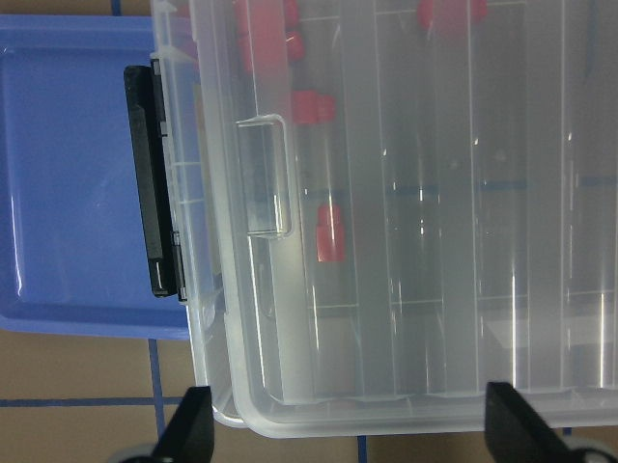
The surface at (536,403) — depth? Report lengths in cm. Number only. 31.8
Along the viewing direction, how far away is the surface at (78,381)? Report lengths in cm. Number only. 53.1
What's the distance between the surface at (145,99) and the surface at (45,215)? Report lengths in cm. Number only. 25.3
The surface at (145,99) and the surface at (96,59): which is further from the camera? surface at (96,59)
